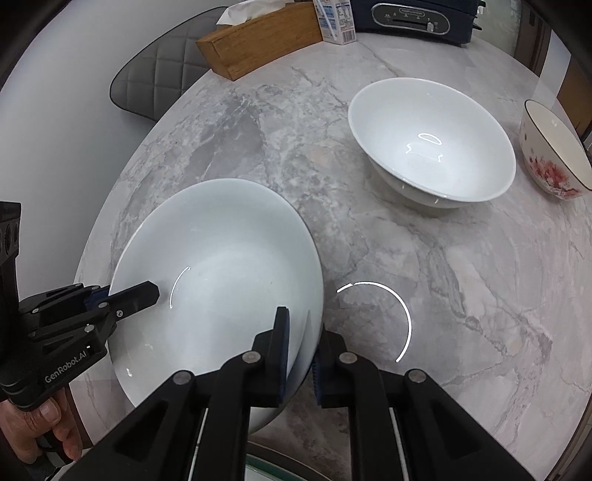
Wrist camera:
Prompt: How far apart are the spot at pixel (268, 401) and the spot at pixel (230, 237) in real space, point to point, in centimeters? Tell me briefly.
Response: Around 11.9 centimetres, point to point.

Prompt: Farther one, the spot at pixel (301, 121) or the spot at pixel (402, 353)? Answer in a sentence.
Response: I think the spot at pixel (301, 121).

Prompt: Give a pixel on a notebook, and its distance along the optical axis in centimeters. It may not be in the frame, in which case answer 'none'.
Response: none

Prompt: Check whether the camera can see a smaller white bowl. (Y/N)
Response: Y

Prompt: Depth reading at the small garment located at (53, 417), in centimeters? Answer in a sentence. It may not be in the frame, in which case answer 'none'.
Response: none

